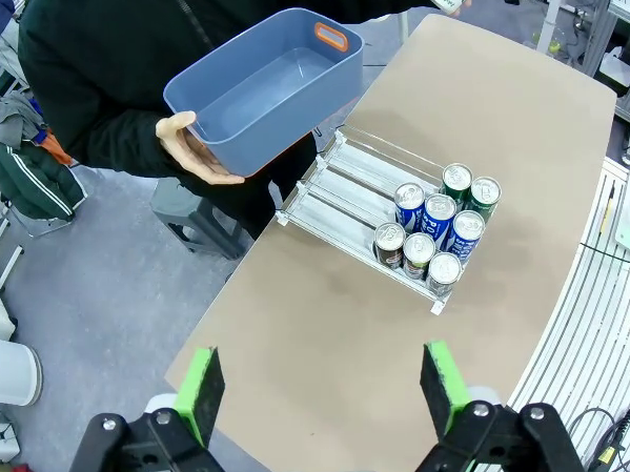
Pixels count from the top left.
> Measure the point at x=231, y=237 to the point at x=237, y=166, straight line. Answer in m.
1.229 metres
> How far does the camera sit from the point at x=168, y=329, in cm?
170.7 centimetres
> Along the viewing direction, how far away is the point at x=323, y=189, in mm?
797 millimetres
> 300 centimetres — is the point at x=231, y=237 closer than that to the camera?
Yes
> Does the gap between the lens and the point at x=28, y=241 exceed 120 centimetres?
Yes
